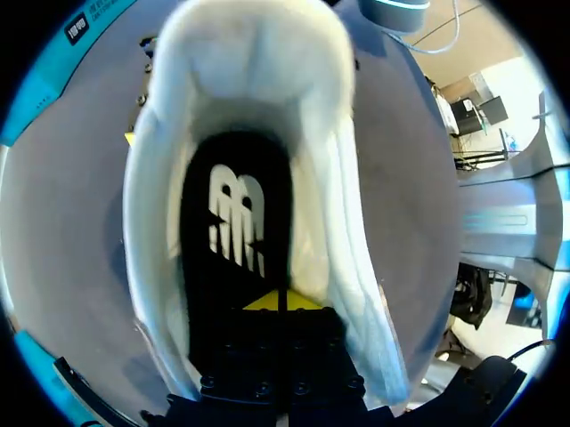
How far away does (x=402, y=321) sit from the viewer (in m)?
0.177

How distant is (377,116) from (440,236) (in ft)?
0.605

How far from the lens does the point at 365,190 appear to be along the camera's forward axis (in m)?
0.160

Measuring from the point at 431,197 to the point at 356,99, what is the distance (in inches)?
6.18

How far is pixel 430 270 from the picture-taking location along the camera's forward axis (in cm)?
19.1

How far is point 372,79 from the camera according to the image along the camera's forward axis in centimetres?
17.3

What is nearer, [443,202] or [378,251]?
[378,251]

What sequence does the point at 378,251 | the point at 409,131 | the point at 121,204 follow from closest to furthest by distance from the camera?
the point at 121,204
the point at 378,251
the point at 409,131

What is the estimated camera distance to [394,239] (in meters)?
0.169

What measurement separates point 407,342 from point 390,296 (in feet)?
0.374

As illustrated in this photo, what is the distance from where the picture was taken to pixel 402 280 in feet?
0.569

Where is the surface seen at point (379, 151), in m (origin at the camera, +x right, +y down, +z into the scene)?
(0.099, -0.068, 0.167)

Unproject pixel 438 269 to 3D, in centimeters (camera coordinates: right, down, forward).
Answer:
(22.6, 7.5, 19.8)

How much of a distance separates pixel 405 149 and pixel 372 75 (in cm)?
11.0

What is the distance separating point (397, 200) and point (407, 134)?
0.311 feet

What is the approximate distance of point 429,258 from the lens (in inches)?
7.46

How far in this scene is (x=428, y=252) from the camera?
0.189 metres

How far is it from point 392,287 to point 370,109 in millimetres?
196

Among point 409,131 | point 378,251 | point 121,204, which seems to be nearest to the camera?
point 121,204

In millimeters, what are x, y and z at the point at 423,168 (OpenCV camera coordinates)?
(181, -64, 189)

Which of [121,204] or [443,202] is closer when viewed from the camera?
[121,204]

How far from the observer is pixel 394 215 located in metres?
0.169
